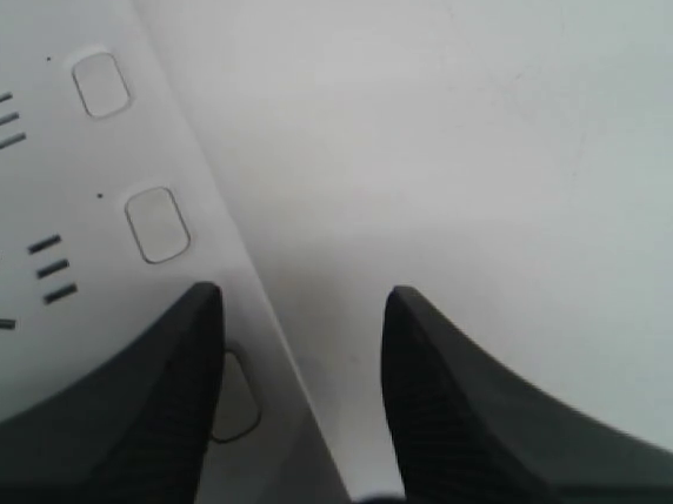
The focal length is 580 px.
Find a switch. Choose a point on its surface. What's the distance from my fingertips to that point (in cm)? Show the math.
Where the fingertips would meet: pixel (302, 357), depth ≈ 12.0 cm
Switch: pixel (157, 222), depth ≈ 12.9 cm
Ahead = object depth - fingertip depth = 12.9 - 12.0 = 0.9 cm
Right of the fingertips ≈ -3.2 cm
Down from the fingertips ≈ -2.8 cm
Straight-line distance = √(ahead² + right² + down²) = √(0.9² + (-3.2)² + (-2.8)²) = 4.3 cm
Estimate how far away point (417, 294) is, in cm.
11.4
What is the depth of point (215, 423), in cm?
11.7
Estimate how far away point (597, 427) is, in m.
0.068
